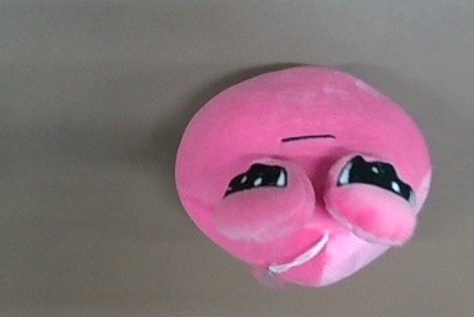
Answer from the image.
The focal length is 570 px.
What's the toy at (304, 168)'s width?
Roughly 16.8 centimeters
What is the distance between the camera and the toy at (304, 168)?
Roughly 34.2 centimeters
